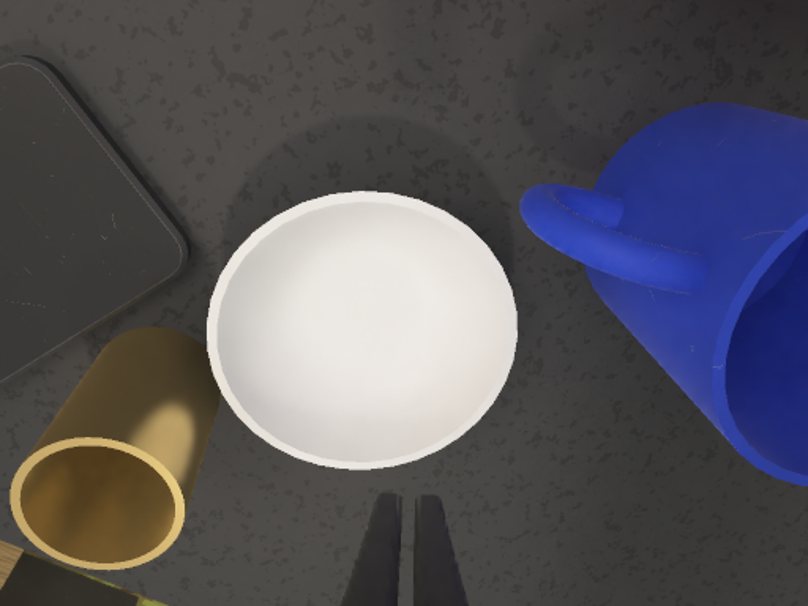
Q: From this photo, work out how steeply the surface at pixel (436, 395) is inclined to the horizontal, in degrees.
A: ~50 deg
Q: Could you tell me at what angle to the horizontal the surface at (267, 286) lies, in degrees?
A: ~40 deg
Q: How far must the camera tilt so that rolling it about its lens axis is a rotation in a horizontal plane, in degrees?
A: ~24 deg
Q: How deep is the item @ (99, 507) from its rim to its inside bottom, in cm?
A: ~6.3 centimeters
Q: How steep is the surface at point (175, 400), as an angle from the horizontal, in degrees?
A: ~90 deg
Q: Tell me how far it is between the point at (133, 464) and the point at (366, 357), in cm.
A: ~8.7 centimeters
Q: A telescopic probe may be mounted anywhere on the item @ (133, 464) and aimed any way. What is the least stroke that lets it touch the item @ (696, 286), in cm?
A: ~11.3 centimeters
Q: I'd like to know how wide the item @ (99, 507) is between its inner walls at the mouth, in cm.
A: ~4.0 centimeters
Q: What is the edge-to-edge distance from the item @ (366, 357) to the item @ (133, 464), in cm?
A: ~0.7 centimeters
